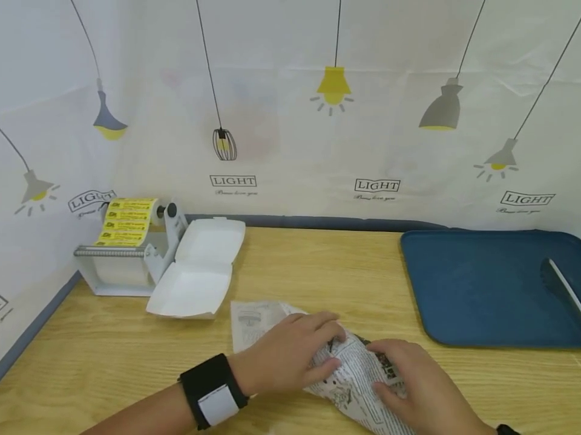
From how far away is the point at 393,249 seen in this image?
619 mm

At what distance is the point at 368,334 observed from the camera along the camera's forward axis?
1.570 ft

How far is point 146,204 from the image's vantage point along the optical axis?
22.90 inches

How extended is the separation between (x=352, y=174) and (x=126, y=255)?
0.434 metres

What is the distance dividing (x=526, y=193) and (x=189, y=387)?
2.122 ft

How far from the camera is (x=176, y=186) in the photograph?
64.2cm

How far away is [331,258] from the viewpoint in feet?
2.017

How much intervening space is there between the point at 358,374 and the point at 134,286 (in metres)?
0.419

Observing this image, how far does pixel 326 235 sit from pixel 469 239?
0.306 metres

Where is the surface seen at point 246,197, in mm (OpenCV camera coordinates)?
(-95, -49, 662)

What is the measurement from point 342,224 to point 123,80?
0.492m

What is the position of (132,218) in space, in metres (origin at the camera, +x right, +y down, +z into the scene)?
(-0.285, 0.003, 0.571)

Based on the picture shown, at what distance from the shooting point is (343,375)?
38.8 centimetres

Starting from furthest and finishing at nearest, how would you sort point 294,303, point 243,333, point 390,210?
point 390,210
point 294,303
point 243,333

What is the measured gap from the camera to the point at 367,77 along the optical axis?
0.461 meters

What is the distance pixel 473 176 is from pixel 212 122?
486 millimetres

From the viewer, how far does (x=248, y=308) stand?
52.6 centimetres

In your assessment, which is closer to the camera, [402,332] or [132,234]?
[402,332]

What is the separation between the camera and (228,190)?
649 mm

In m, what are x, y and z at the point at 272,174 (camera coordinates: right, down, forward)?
(-0.036, -0.097, 0.615)

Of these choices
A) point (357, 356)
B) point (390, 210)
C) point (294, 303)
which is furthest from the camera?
point (390, 210)

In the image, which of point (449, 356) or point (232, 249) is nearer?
point (449, 356)

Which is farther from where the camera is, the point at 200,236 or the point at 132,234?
the point at 200,236
